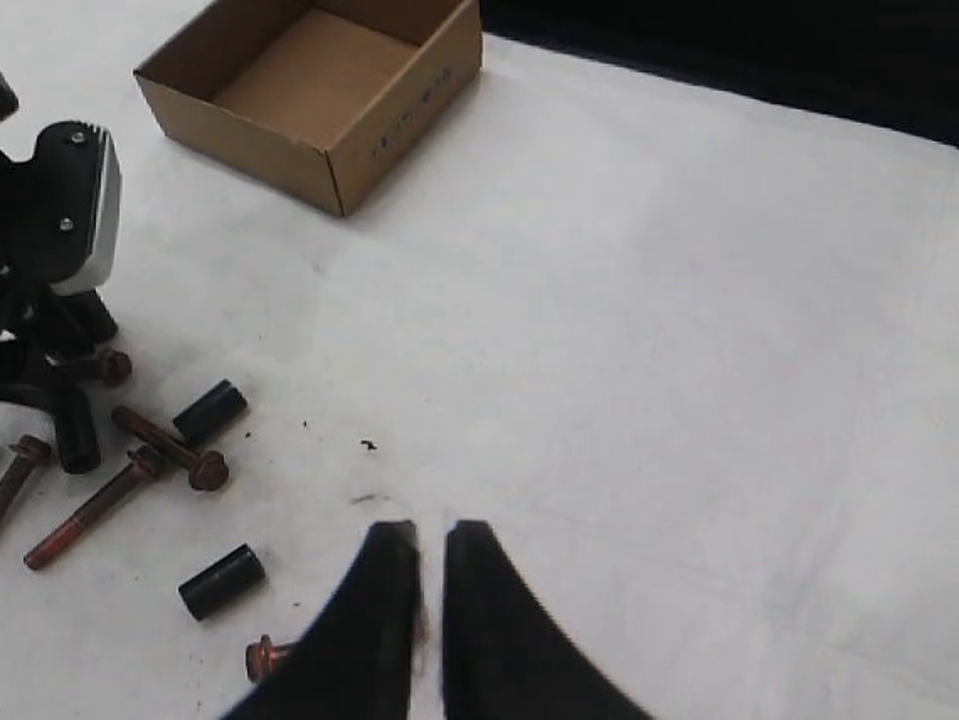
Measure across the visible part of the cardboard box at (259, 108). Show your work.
True size ≈ 18.5 cm
Endpoints: (150, 108), (446, 108)
Apparent size = 446 − 150 = 296 px
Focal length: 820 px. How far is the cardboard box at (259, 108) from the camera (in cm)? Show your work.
Distance from the camera = focal length × true size / apparent size = 820 × 18.5 / 296 = 51.2 cm
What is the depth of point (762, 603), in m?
0.350
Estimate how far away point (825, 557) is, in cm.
35.7
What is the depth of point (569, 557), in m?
0.368
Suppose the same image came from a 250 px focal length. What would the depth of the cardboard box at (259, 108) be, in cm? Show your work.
Distance from the camera = focal length × true size / apparent size = 250 × 18.5 / 296 = 15.6 cm
